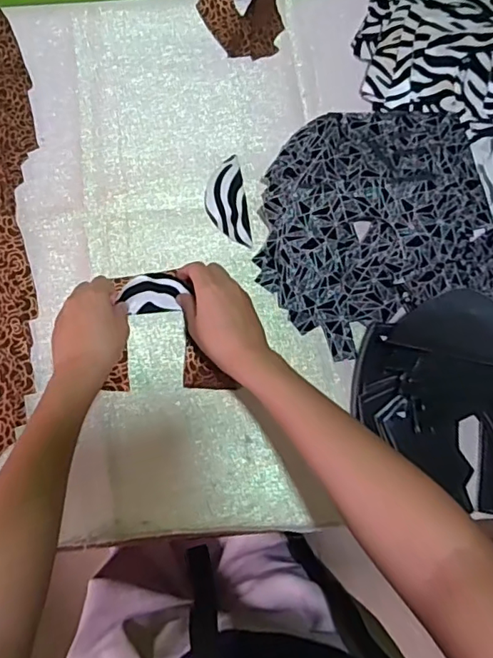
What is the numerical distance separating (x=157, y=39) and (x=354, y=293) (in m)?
0.372

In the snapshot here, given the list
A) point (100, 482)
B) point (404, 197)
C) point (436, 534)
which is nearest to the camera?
point (436, 534)

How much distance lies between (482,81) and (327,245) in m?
0.262

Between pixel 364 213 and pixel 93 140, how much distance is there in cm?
30.9

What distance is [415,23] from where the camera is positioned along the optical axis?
58.7 centimetres

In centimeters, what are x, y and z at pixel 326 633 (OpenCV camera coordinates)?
(6.5, 27.1, 57.1)

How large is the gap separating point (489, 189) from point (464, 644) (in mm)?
443

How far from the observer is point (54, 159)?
544 millimetres

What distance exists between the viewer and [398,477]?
16.18 inches

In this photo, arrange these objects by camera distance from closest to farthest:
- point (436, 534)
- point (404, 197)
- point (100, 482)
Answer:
point (436, 534)
point (100, 482)
point (404, 197)

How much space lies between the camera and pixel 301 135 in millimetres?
572

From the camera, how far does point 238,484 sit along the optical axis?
0.558 metres

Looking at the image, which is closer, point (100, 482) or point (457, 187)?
point (100, 482)

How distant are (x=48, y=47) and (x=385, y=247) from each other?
0.450 metres

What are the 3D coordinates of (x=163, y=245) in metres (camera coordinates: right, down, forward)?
(-0.093, -0.095, 0.562)

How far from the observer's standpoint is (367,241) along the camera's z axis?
0.591 meters

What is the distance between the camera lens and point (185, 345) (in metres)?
0.552

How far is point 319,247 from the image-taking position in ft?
1.881

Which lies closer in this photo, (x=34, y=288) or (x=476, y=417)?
(x=34, y=288)

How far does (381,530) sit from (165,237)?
1.081 ft

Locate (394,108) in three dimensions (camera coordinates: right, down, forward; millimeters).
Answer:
(164, -255, 601)

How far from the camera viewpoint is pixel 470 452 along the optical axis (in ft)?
1.985
